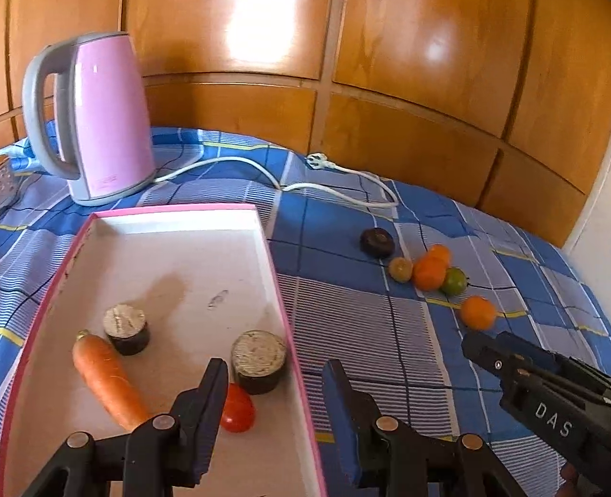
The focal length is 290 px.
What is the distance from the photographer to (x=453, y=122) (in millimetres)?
476

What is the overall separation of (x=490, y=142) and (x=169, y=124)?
63.1cm

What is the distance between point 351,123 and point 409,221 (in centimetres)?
21.5

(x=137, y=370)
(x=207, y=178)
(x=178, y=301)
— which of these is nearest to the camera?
(x=137, y=370)

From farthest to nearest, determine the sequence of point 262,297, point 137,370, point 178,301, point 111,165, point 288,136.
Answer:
point 288,136 → point 111,165 → point 262,297 → point 178,301 → point 137,370

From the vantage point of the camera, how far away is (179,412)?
7.1 centimetres

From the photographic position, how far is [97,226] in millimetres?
258

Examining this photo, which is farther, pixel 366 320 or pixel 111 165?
pixel 111 165

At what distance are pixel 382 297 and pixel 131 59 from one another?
1.369 feet

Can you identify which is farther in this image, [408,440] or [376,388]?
[376,388]

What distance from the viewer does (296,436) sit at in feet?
0.49

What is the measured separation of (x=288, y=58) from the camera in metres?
0.43

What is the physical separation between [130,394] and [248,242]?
0.19 meters

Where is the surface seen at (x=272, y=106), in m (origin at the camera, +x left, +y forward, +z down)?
(0.051, 0.476, -0.253)

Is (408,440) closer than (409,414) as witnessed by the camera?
Yes

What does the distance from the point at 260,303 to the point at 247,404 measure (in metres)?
0.10

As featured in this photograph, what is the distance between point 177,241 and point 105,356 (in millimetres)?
157

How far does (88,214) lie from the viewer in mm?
305

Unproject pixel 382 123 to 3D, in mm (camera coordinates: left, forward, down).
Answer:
(-142, 490, -229)

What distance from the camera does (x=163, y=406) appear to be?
14.5cm

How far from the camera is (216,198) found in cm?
35.1

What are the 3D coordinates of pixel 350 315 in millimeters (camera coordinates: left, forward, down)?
(-40, 249, 58)

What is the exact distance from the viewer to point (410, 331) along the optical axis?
0.25m
